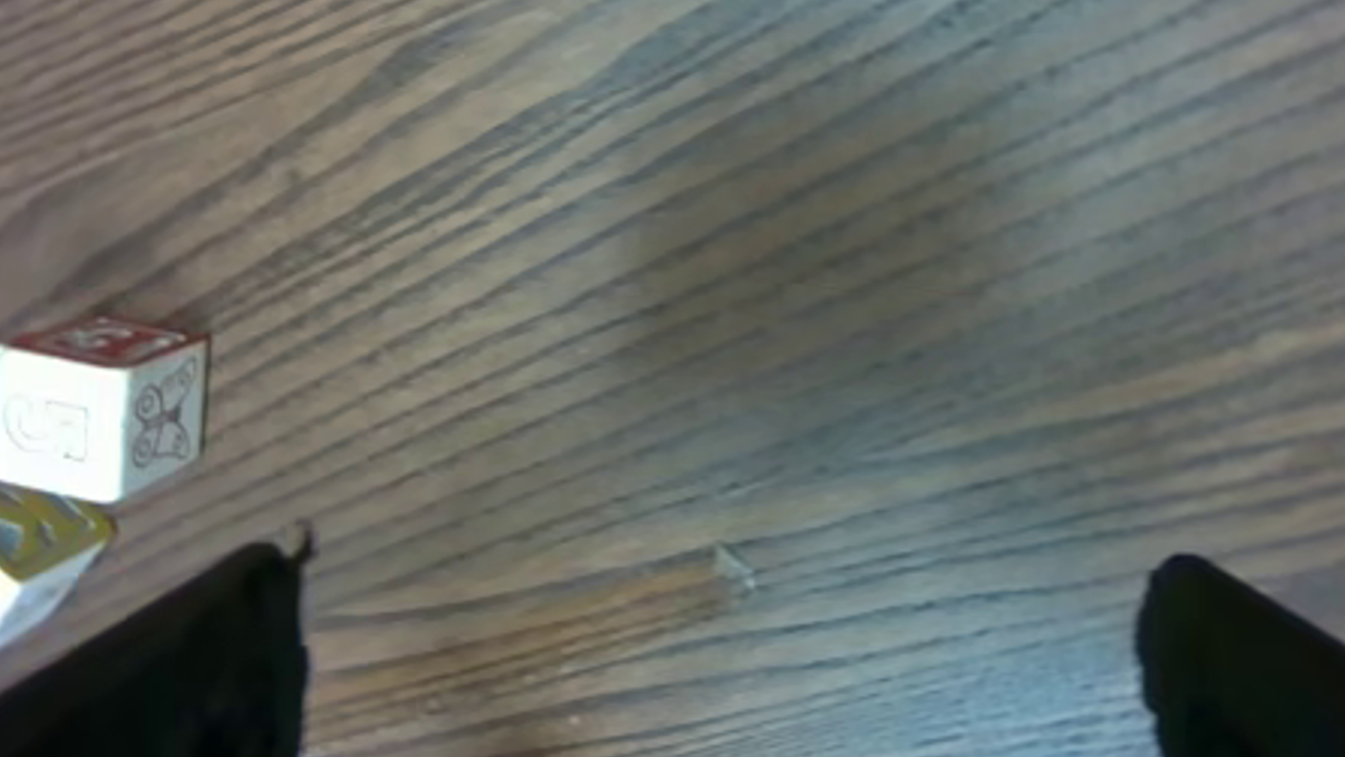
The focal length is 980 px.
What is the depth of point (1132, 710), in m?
0.217
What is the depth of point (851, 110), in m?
0.205
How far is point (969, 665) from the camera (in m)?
0.220
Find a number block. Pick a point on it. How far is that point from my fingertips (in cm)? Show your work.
Where the fingertips would meet: pixel (743, 602), depth ≈ 9.5 cm
Number block: pixel (101, 378), depth ≈ 20.4 cm
Forward = object depth - fingertip depth = 20.4 - 9.5 = 10.9 cm
Right of the fingertips ≈ -13.5 cm
Down from the fingertips ≈ -0.6 cm
Straight-line distance = √(forward² + right² + down²) = √(10.9² + (-13.5)² + (-0.6)²) = 17.4 cm
